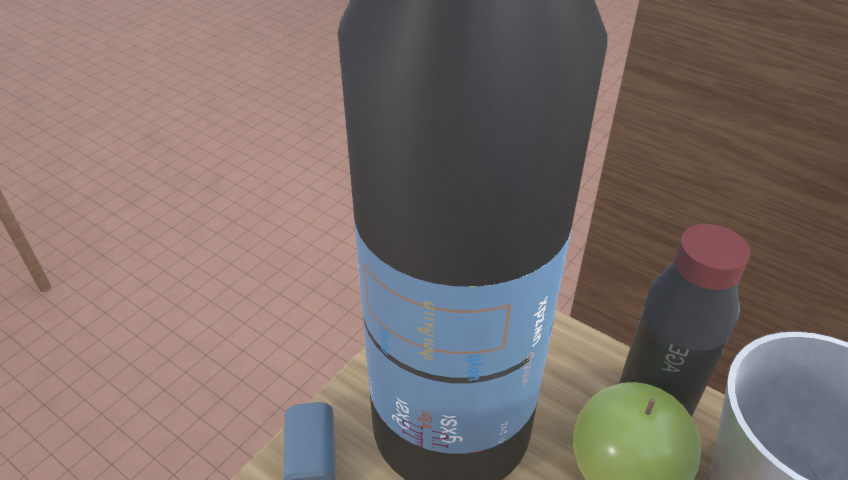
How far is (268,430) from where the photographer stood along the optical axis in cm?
144.0

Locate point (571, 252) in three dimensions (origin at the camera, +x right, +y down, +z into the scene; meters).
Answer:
(0.385, 0.033, 1.825)

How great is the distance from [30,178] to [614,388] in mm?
2126

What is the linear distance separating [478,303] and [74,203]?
198.6cm

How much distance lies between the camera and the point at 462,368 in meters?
0.284

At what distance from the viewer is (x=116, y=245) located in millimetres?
1842

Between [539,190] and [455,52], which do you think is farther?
[539,190]

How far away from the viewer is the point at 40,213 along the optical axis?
76.21 inches

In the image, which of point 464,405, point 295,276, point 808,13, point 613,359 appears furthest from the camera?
point 295,276

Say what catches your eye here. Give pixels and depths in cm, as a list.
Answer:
- bottle [689,315]: 32.4 cm

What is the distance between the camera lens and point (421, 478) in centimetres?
35.3

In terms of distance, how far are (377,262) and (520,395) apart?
10.0 cm

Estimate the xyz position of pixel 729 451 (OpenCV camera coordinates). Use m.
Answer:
(0.138, 0.096, 0.317)

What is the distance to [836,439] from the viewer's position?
348 millimetres

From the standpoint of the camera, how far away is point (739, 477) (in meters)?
0.315

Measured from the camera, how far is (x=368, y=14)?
0.208m

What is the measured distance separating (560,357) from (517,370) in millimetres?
131

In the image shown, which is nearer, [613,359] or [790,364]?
[790,364]
